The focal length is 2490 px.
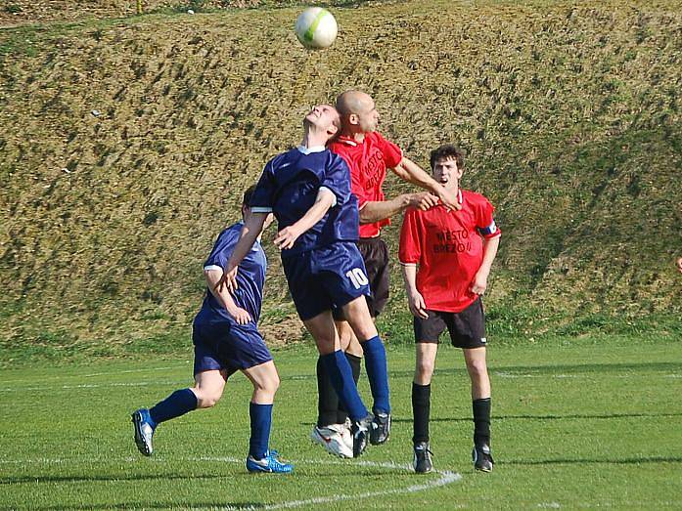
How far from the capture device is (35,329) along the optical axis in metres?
57.3

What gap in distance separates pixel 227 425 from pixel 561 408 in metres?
3.34

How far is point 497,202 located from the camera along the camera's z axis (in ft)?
208

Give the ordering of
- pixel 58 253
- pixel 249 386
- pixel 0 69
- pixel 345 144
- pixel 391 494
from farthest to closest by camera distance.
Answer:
1. pixel 0 69
2. pixel 58 253
3. pixel 249 386
4. pixel 345 144
5. pixel 391 494

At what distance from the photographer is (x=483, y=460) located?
54.6 feet

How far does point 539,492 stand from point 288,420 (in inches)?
399

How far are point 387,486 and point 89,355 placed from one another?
38.1 metres

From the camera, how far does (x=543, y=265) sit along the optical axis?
190ft

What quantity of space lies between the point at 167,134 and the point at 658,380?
4274 cm

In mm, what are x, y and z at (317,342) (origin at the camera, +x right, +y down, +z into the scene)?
(-153, 566, 16172)

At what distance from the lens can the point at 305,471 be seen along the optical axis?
17.3m

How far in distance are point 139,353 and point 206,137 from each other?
19.2 m

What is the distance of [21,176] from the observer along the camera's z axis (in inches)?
2741

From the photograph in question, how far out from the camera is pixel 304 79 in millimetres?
74500

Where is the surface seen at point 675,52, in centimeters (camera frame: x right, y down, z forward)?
(968, -589, 7194)

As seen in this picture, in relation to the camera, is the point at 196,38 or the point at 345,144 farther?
the point at 196,38

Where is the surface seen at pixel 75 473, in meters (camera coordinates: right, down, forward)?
(-1.92, 1.58, 17.98)

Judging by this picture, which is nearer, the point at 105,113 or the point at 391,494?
the point at 391,494

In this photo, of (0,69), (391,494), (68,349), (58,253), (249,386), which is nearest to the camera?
(391,494)

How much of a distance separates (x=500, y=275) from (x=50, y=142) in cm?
1891

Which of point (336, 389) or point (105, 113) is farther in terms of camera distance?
point (105, 113)

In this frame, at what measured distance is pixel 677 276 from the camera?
55812mm

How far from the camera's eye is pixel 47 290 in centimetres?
6169
